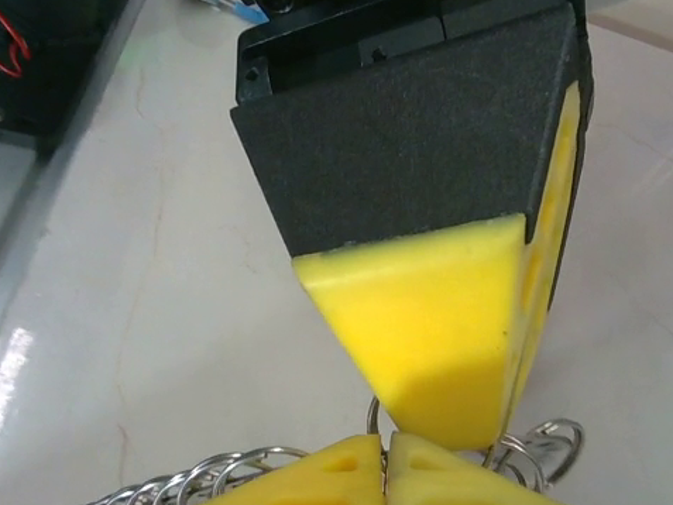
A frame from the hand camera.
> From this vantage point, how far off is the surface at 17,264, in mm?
Looks like 284 millimeters.
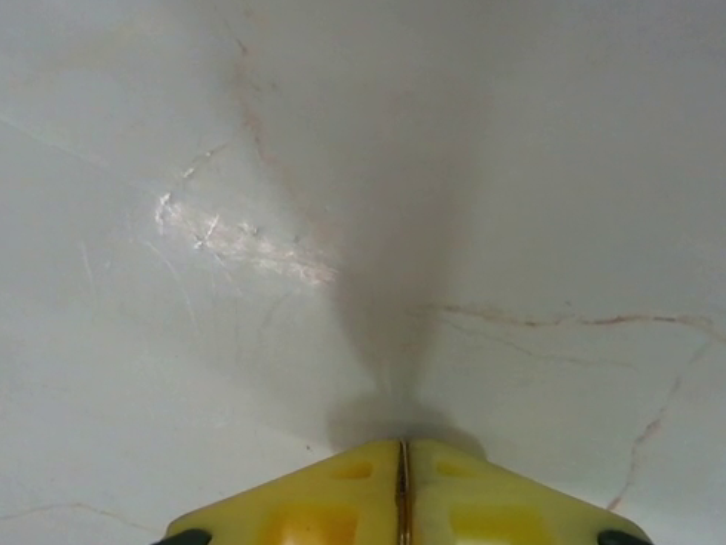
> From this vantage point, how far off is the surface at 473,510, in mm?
Looks like 71 millimeters.
